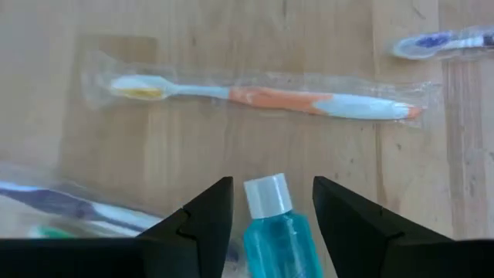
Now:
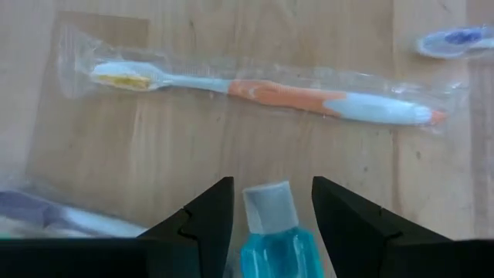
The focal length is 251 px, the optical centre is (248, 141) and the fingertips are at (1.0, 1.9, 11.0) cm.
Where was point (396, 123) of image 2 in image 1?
[378, 118]
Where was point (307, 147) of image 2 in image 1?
[299, 143]
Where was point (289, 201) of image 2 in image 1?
[283, 189]
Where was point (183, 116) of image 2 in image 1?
[189, 121]
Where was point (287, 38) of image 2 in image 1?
[278, 49]
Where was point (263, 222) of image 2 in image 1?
[263, 208]
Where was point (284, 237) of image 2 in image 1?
[281, 219]
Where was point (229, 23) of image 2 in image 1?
[227, 39]
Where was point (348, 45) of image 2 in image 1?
[333, 52]
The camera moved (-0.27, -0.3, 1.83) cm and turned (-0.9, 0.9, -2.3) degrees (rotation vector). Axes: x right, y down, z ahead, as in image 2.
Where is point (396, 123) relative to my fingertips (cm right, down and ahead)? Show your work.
In image 1: (378, 118)
Lens distortion: small
With the camera's turn undone = (378, 118) rotated by (0.9, -0.9, 2.3) degrees = (374, 119)
Disparity in x = 374 − 396 = -22 px
Pixels from centre = 374 − 248 = 126 px
Depth = (focal length × move right − pixels from centre × move ahead) ÷ disparity = (251 × (-0.27) − 126 × 1.83) ÷ (-22) = (-67.77 − 230.58) ÷ (-22) = -298.35 ÷ (-22) = 13.6 cm
Right of the camera = (x − centre x) × depth ÷ focal length = (396 − 248) × 13.6 ÷ 251 = 8.0 cm
Down from the camera = (y − centre y) × depth ÷ focal length = (123 − 141) × 13.6 ÷ 251 = -1.0 cm
Offset = (right, down, depth) − fingertips = (8.0, -1.0, 13.6) − (1.0, 1.9, 11.0) = (7.0, -2.9, 2.6) cm
Between the fingers? no
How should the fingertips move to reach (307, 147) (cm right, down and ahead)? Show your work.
In image 1: (299, 143)
Lens distortion: small
With the camera's turn undone = (299, 143) rotated by (0.9, -0.9, 2.3) degrees = (295, 141)
Disparity in x = 295 − 307 = -12 px
Pixels from centre = 295 − 248 = 47 px
Depth = (focal length × move right − pixels from centre × move ahead) ÷ disparity = (251 × (-0.27) − 47 × 1.83) ÷ (-12) = (-67.77 − 86.01) ÷ (-12) = -153.78 ÷ (-12) = 12.8 cm
Right of the camera = (x − centre x) × depth ÷ focal length = (307 − 248) × 12.8 ÷ 251 = 3.0 cm
Down from the camera = (y − centre y) × depth ÷ focal length = (147 − 141) × 12.8 ÷ 251 = 0.3 cm
Offset = (right, down, depth) − fingertips = (3.0, 0.3, 12.8) − (1.0, 1.9, 11.0) = (2.0, -1.6, 1.8) cm
Between the fingers? no
